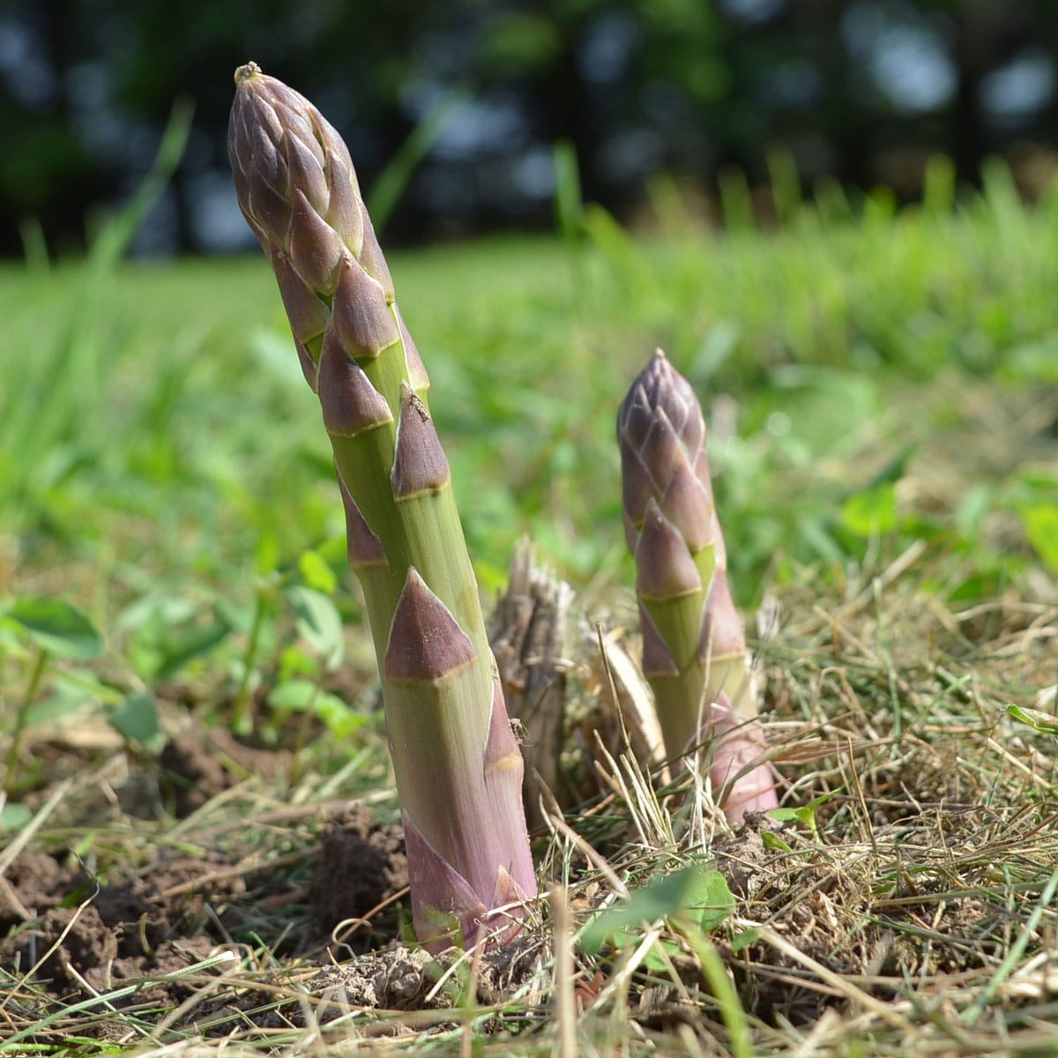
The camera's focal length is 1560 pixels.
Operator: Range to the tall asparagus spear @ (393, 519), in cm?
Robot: Around 23.6 cm.
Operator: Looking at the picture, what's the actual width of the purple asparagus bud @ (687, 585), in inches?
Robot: 0.6 in, roughly.
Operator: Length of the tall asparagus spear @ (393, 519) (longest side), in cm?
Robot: Roughly 13.4 cm.
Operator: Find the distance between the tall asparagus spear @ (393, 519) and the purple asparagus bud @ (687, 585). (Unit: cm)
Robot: That's roughly 5.6 cm.
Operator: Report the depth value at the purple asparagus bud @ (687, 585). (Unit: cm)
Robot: About 26.4 cm.
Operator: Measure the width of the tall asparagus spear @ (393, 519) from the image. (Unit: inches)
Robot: Around 0.6 in across.
